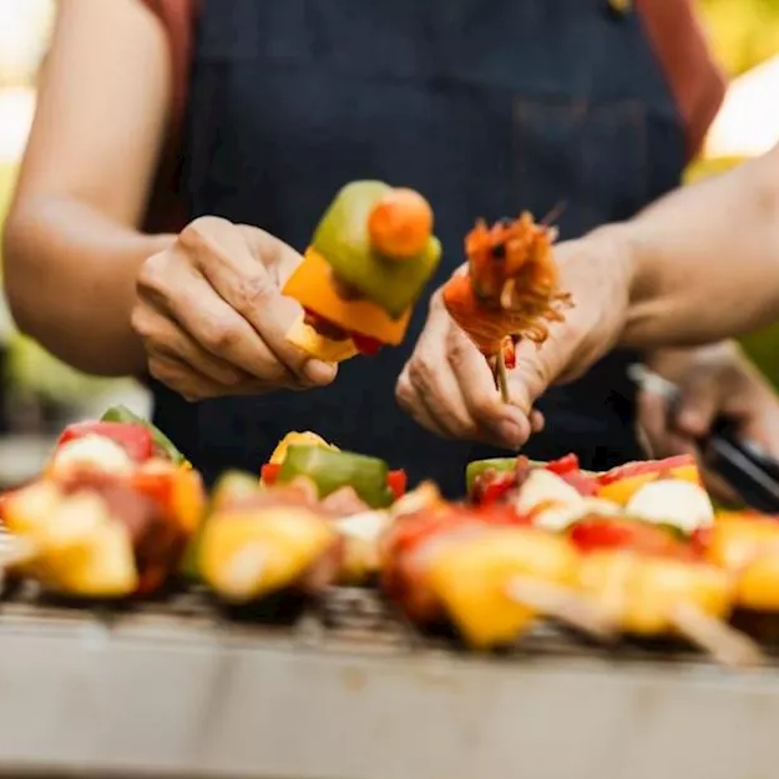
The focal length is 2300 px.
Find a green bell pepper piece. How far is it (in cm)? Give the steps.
Position in the image: (364, 257)
Opposite edges: (332, 203), (411, 304)
Size in the image = √((411 − 332)² + (304 − 203)²) = 128 px
True size ≈ 5.8 cm
Depth = focal length × true size / size in the image = 2300 × 5.8 / 128 = 104.2 cm
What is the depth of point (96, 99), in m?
1.36
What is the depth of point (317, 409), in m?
1.41
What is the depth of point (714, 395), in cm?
152.3
